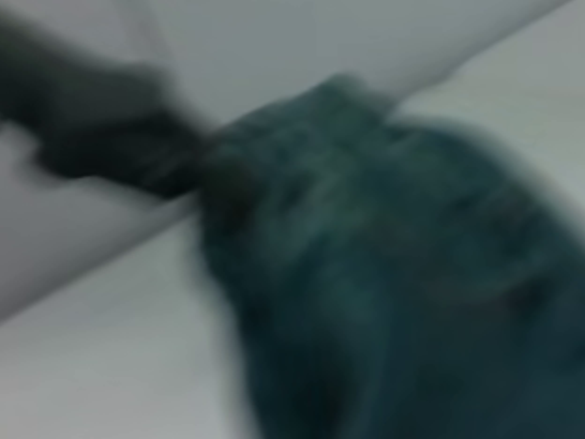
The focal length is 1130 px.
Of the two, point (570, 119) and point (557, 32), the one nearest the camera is point (570, 119).
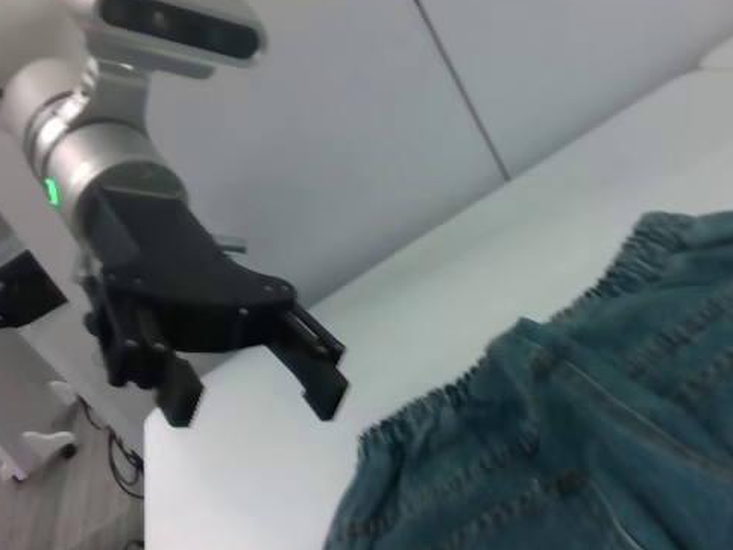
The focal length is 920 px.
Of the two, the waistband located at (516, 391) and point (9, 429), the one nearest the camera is the waistband located at (516, 391).
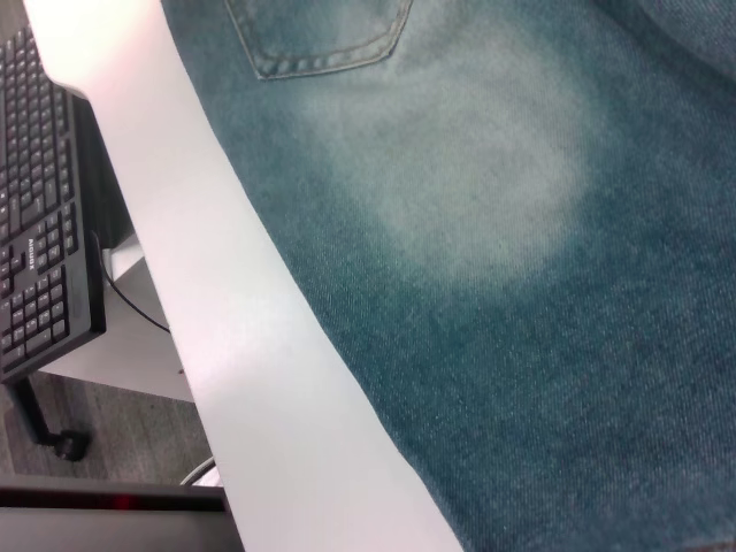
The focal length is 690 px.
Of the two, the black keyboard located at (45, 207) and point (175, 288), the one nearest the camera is point (175, 288).
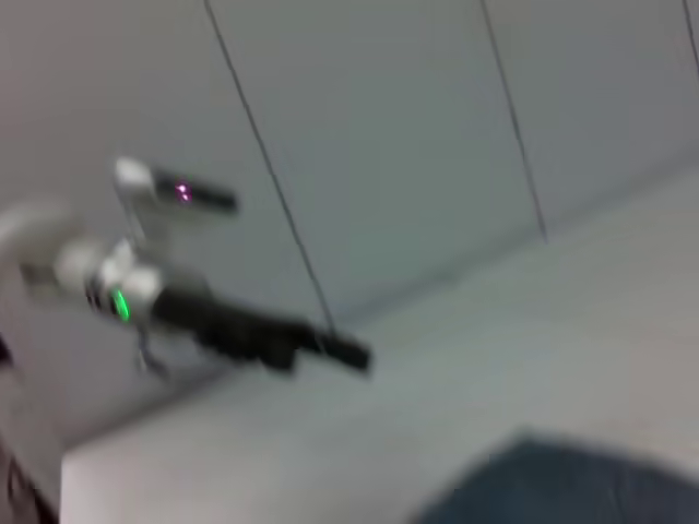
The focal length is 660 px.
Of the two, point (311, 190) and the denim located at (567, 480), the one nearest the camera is the denim located at (567, 480).
